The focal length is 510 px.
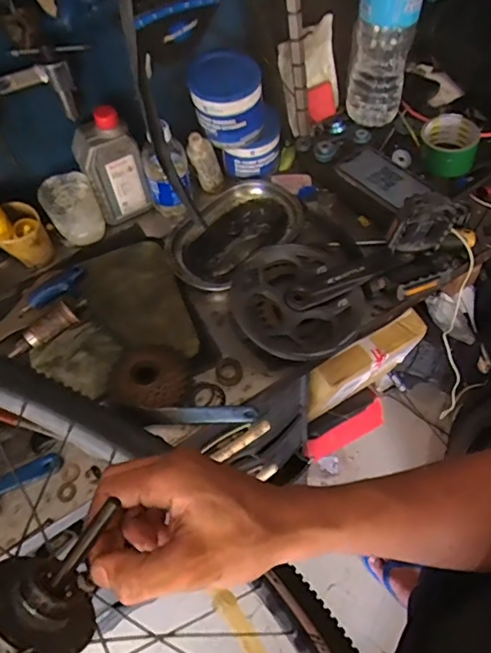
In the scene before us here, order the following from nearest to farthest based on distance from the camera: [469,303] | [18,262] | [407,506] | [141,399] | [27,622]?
[27,622] → [407,506] → [141,399] → [18,262] → [469,303]

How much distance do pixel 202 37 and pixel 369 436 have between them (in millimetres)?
1099

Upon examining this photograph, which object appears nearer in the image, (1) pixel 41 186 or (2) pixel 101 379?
(2) pixel 101 379

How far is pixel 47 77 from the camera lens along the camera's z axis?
616 millimetres

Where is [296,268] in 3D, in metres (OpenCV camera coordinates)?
(0.073, -0.083, 0.707)

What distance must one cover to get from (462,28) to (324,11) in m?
0.246

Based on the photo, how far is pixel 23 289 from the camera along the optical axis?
0.765 m

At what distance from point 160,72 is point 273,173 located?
0.245m

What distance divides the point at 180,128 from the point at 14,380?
428 mm

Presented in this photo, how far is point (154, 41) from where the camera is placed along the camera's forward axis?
64.1 centimetres

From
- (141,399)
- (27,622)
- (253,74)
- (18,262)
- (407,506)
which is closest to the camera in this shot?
(27,622)

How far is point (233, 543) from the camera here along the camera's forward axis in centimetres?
30.6

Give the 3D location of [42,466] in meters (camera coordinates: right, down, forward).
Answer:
(-0.237, 0.164, 0.632)

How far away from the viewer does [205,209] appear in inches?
32.43

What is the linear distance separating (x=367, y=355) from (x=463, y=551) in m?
0.688

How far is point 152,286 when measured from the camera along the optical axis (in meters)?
0.741

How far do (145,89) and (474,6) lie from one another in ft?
2.126

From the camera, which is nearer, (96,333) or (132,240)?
(96,333)

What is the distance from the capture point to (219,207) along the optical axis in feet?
2.707

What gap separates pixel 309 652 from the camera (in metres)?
0.467

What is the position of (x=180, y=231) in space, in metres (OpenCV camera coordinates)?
(-0.097, -0.146, 0.774)

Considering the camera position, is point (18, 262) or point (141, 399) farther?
point (18, 262)

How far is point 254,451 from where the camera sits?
0.851 meters
